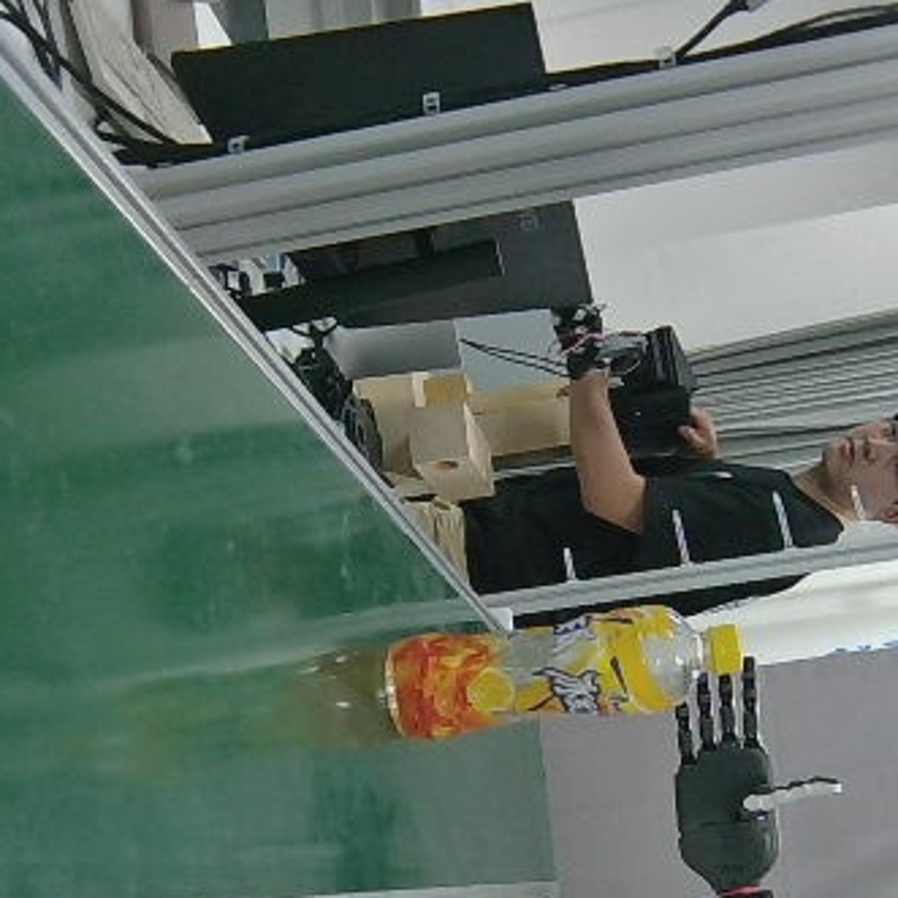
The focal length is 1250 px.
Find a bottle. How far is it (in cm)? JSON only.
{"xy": [614, 663], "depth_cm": 80.2}
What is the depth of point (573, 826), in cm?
176.0
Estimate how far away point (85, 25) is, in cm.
108.1
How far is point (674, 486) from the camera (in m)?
2.054
